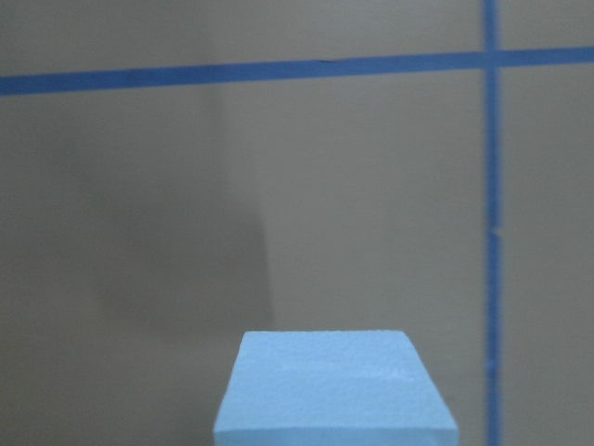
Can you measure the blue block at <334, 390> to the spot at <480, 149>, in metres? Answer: about 0.185 metres
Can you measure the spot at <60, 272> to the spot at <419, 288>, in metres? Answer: about 0.206 metres
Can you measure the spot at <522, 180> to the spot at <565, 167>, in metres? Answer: about 0.030 metres
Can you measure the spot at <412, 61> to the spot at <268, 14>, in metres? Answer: about 0.086 metres
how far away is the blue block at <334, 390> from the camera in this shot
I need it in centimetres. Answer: about 13.7 centimetres
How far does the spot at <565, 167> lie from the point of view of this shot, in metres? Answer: about 0.266 metres
